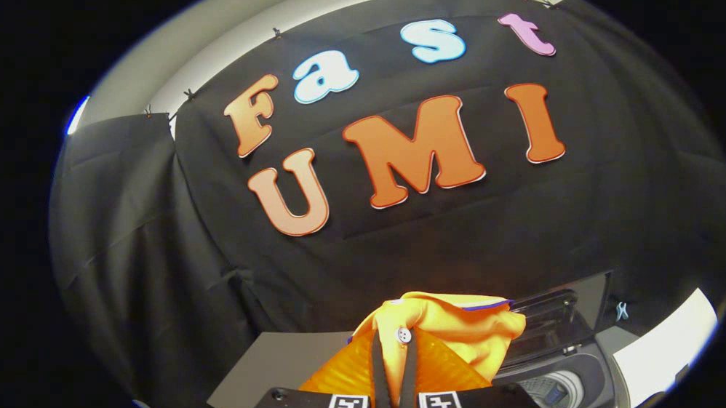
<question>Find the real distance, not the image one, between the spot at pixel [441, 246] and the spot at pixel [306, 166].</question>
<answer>The distance is about 0.567 meters.</answer>
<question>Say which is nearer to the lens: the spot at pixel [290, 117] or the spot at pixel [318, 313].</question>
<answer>The nearer one is the spot at pixel [290, 117].</answer>
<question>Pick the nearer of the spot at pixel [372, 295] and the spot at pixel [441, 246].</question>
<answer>The spot at pixel [441, 246] is closer to the camera.</answer>
